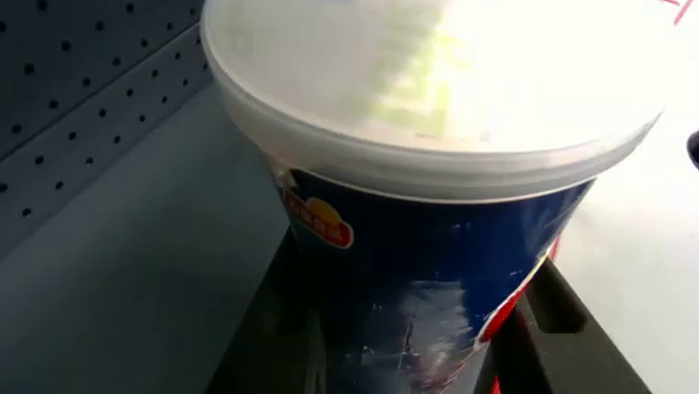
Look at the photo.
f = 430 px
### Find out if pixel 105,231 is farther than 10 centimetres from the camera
Yes

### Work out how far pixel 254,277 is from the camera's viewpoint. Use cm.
Somewhere near 27.3 centimetres.

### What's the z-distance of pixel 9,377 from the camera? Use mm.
Approximately 237 millimetres.

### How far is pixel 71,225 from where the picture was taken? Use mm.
Somewhere near 298 millimetres.

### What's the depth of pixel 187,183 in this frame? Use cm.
32.1 centimetres, roughly.

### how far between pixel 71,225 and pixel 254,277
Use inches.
They're about 5.2 inches apart.

